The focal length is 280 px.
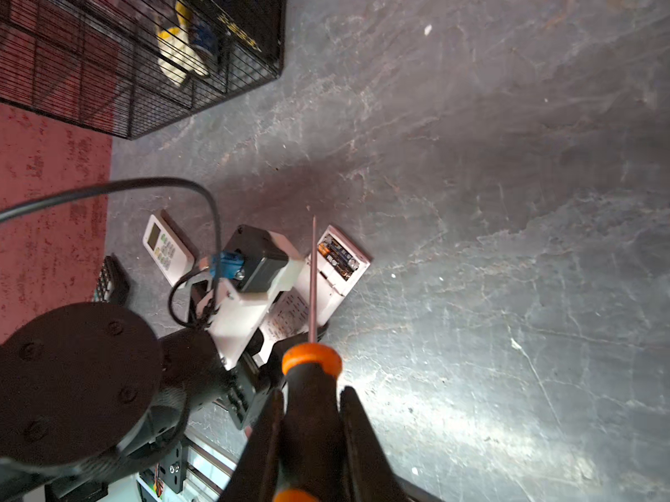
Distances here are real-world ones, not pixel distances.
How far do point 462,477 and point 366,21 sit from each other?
14.96 inches

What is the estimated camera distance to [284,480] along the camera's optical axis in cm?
6.2

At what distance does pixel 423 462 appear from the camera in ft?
0.784

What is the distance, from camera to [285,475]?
0.063 m

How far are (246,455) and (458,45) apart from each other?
11.45 inches

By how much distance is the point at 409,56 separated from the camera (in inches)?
10.10

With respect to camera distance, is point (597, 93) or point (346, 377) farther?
point (346, 377)

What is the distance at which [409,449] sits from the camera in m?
0.245

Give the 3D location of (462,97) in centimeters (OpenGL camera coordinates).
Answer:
(10.0, 11.6, -23.5)

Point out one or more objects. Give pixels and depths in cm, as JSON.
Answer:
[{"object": "orange-and-black screwdriver", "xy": [312, 379], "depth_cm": 8.5}]

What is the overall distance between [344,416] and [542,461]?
0.673 feet

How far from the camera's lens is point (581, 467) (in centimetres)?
19.5

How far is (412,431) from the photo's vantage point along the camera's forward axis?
0.244m

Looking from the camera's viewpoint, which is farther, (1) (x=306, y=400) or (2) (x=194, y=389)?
(2) (x=194, y=389)

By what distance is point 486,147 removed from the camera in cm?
22.6

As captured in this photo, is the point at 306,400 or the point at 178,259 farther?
the point at 178,259

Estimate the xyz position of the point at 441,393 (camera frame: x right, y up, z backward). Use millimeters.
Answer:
(82, -105, -235)

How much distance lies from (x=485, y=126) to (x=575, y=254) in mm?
103
